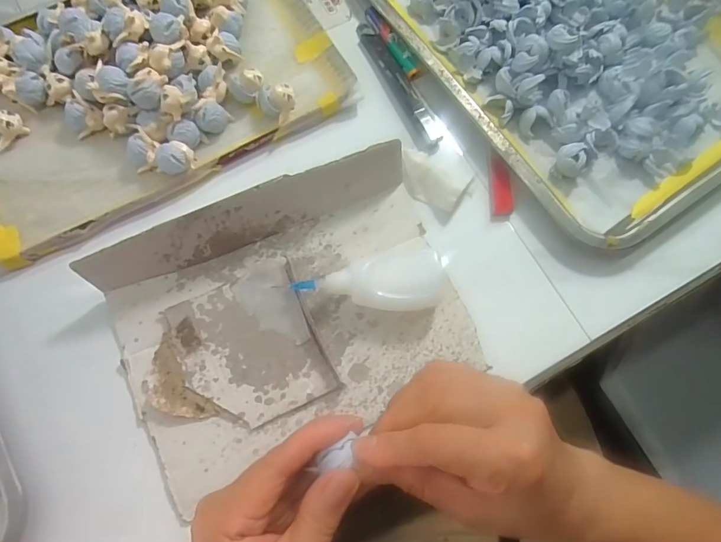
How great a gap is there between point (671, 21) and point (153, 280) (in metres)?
0.48

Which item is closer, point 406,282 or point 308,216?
point 406,282

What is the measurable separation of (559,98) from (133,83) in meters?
0.33

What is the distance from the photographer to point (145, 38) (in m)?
0.35

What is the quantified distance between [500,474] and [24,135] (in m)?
0.42

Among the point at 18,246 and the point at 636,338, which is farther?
the point at 636,338

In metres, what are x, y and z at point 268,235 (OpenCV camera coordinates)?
(-0.069, -0.027, 0.341)

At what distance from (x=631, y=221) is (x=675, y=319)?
0.41 meters

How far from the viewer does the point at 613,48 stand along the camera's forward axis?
37.9 centimetres

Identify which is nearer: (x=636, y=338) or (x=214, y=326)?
(x=214, y=326)

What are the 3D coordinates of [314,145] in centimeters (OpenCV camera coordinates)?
(-3.9, -10.5, 38.0)

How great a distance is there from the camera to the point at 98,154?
0.36 m

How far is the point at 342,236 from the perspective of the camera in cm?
34.6

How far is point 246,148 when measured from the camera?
0.36 meters

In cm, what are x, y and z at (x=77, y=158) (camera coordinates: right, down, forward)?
(-22.8, -9.0, 36.4)

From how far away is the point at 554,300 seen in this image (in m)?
0.34

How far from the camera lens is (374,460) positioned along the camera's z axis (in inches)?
8.49

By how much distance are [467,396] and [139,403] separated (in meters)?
0.22

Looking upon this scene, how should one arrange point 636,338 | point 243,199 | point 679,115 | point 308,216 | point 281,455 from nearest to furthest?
1. point 281,455
2. point 243,199
3. point 308,216
4. point 679,115
5. point 636,338

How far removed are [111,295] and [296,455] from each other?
19.4 centimetres

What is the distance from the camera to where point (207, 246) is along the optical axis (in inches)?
12.77

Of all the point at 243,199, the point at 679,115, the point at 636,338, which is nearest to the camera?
the point at 243,199

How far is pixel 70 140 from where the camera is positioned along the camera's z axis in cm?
36.8
